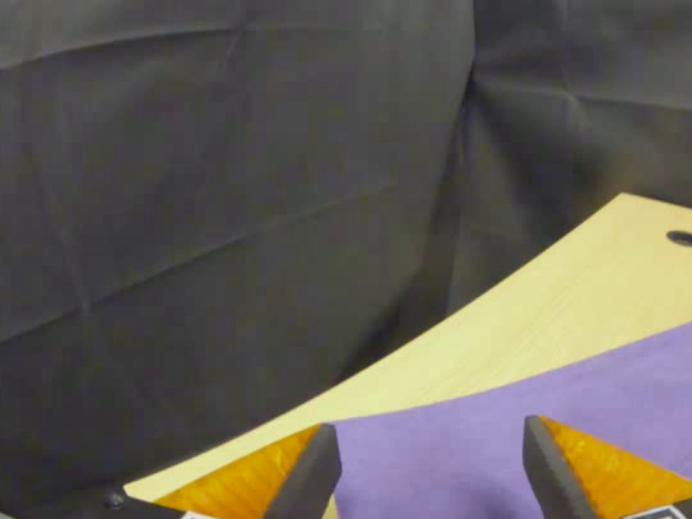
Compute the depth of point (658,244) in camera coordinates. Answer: 38.4 cm
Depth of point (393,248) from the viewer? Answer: 94.7 cm
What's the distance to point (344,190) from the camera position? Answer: 82.1 cm
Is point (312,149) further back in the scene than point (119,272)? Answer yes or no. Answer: yes
